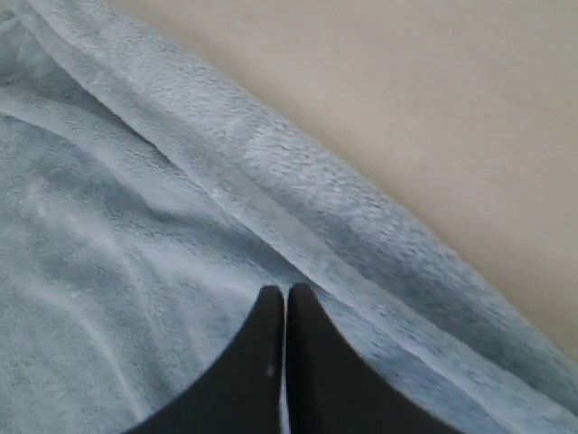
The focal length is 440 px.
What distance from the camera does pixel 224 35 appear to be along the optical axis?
0.923 ft

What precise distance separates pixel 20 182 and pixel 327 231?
23.2 centimetres

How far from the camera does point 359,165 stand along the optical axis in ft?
0.71

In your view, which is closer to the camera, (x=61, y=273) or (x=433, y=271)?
(x=433, y=271)

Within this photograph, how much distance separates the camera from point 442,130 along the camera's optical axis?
20.6 cm

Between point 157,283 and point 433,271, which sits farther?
point 157,283

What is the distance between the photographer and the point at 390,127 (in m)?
0.22

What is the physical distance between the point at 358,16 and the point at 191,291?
0.17m

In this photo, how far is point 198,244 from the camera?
0.777ft

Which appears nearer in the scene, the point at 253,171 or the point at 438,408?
the point at 438,408

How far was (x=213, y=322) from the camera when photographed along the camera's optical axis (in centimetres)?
22.2

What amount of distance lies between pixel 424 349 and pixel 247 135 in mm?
137

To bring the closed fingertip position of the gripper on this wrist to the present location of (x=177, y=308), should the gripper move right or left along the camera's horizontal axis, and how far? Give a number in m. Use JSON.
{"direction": "left", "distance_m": 0.057}

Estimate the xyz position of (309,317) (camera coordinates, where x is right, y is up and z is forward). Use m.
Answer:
(0.005, -0.026, 0.097)

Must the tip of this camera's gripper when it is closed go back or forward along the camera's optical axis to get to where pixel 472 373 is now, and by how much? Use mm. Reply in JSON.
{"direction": "forward", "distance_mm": 46}

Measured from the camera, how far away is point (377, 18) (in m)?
0.24

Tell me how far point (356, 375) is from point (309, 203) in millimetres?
143

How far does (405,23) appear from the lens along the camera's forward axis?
0.23 meters

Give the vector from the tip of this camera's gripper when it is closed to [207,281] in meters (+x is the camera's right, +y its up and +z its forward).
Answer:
(-0.041, -0.011, 0.107)

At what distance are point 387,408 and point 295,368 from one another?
0.087 feet

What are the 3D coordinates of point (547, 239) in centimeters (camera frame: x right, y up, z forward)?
(10.1, -1.6, 17.5)

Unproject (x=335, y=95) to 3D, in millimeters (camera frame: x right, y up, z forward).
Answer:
(25, 54, 235)

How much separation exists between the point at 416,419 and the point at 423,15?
0.697 ft

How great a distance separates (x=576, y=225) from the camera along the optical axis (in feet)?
0.57

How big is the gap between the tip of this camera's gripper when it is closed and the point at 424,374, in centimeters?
8.6

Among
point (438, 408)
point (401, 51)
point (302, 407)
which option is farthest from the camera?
point (401, 51)

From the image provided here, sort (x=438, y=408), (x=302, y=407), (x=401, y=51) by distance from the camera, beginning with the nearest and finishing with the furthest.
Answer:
(x=302, y=407)
(x=438, y=408)
(x=401, y=51)
